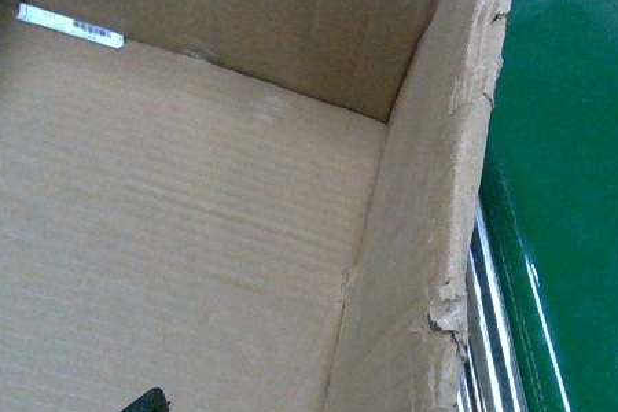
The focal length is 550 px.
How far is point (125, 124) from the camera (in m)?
0.35
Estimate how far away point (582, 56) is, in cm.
47.3
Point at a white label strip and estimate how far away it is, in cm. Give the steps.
Pixel: (30, 13)
Edges: (19, 11), (123, 43)
Size in pixels = √((123 - 19)² + (43 - 11)²) = 109 px
True size ≈ 7.1 cm
Distance = focal length · true size / size in pixels = 550 · 7.1 / 109 = 35.8 cm
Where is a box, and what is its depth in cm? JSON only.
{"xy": [217, 210], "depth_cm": 34.0}
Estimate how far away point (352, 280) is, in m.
0.34
